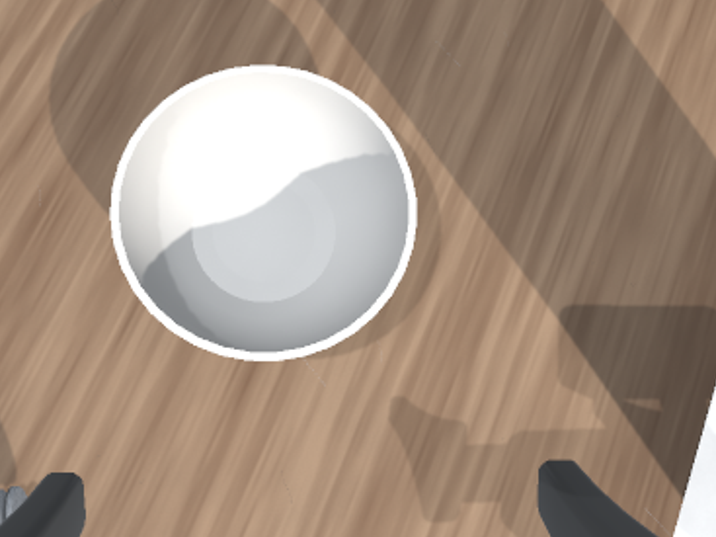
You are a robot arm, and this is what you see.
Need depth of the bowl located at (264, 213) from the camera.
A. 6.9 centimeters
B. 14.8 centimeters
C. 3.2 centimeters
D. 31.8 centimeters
D
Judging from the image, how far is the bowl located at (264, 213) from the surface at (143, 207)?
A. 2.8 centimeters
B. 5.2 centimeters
B
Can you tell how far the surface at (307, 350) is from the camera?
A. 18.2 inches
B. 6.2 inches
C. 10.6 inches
C
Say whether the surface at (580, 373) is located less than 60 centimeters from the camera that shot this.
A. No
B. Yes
B
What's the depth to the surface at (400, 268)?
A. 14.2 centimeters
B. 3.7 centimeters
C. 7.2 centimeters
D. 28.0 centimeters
D
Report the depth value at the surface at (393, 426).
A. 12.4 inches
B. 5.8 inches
A
